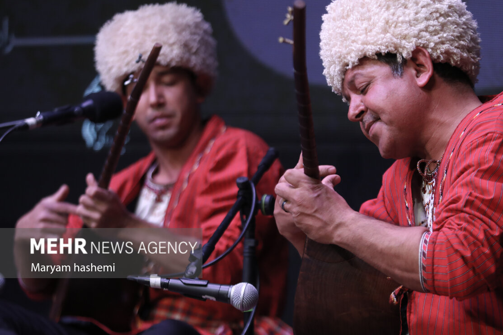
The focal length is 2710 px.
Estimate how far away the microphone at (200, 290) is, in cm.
486.9
